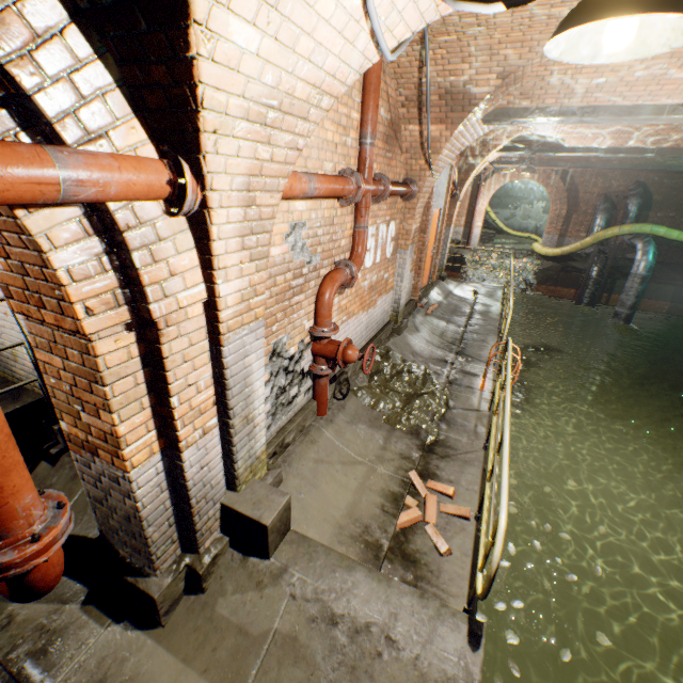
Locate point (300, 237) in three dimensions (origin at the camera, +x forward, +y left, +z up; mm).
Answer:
(3371, 406, 1027)

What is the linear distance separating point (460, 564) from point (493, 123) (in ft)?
20.5

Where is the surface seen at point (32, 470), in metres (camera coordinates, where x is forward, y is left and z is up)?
(3.87, 3.50, -1.46)

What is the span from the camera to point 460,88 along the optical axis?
4426 millimetres

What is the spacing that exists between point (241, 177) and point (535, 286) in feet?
60.0

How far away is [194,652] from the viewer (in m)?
2.59

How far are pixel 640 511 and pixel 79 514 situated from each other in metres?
14.2

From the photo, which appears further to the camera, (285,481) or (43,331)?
(285,481)

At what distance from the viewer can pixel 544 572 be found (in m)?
8.34

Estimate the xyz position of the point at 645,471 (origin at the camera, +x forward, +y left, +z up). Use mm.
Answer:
(12031, -10697, -4568)

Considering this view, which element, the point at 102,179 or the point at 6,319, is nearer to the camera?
the point at 102,179

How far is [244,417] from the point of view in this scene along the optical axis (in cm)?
286

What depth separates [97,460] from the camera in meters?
2.36

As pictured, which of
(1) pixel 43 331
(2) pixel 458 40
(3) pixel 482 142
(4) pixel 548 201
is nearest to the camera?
(1) pixel 43 331

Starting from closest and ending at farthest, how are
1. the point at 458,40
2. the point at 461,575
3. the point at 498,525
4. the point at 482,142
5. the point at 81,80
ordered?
1. the point at 81,80
2. the point at 498,525
3. the point at 461,575
4. the point at 458,40
5. the point at 482,142

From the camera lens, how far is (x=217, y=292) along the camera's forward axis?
7.24 ft

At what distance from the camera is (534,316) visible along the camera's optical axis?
57.6 feet

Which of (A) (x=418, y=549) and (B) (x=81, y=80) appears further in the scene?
(A) (x=418, y=549)

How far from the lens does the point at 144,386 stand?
2.19 m

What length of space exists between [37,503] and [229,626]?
77.0 inches

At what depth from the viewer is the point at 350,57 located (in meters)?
2.06

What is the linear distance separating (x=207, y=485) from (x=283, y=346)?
144cm

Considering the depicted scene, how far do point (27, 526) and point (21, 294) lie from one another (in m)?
1.20
